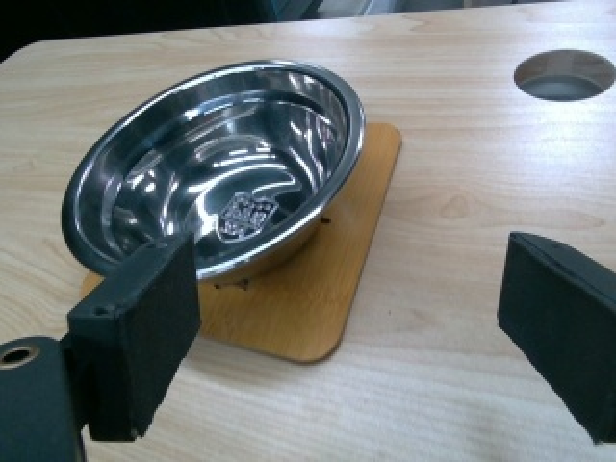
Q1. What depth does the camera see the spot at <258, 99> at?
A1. Its depth is about 8.8 inches.

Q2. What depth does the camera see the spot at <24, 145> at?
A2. About 13.2 inches.

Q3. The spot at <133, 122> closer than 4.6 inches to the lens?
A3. nope

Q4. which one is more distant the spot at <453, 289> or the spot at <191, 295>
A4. I think the spot at <453, 289>.

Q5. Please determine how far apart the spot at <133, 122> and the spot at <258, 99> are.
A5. roughly 2.6 inches

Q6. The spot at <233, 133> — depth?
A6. Its depth is about 9.0 inches.

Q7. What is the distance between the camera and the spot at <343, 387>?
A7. Its depth is about 6.1 inches.

